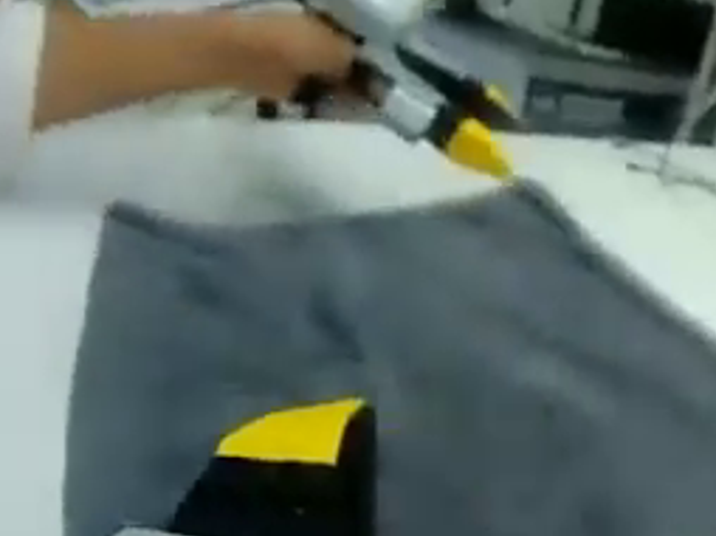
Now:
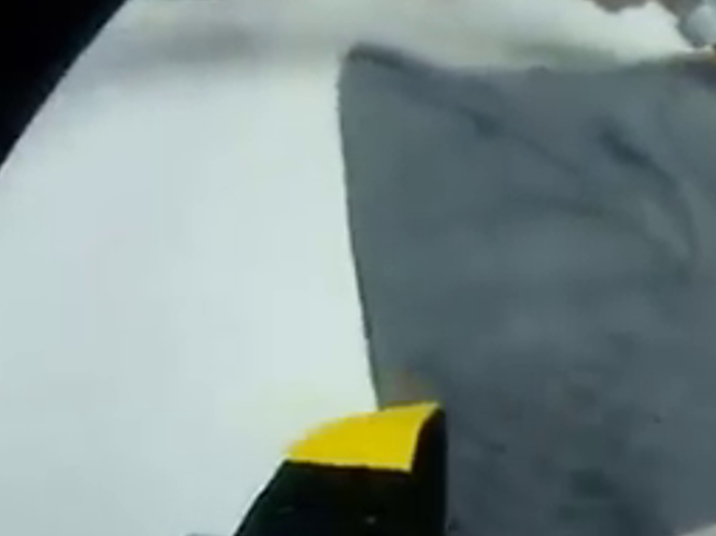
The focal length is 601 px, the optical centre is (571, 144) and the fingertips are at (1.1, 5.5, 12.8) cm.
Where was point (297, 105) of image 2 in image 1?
[56, 271]
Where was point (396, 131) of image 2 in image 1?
[123, 301]
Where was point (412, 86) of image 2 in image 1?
[153, 250]
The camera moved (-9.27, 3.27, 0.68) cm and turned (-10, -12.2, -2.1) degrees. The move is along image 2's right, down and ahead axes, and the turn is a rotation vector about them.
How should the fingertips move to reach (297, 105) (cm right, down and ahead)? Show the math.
Same point in image 1: (56, 271)
Lens distortion: too large to triangulate
Estimated depth ≈ 31.6 cm
Right of the camera ≈ -15.6 cm
Down from the camera ≈ -2.2 cm
Offset = (right, down, depth) - fingertips = (-15.6, -2.2, 31.6) - (1.1, 5.5, 12.8) = (-16.7, -7.7, 18.8) cm
Would the fingertips close on that exact spot? no
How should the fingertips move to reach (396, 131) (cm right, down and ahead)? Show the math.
Same point in image 1: (123, 301)
Lens distortion: too large to triangulate
Estimated depth ≈ 30.2 cm
Right of the camera ≈ -9.1 cm
Down from the camera ≈ -0.7 cm
Offset = (right, down, depth) - fingertips = (-9.1, -0.7, 30.2) - (1.1, 5.5, 12.8) = (-10.2, -6.2, 17.4) cm
Would the fingertips close on that exact spot? no
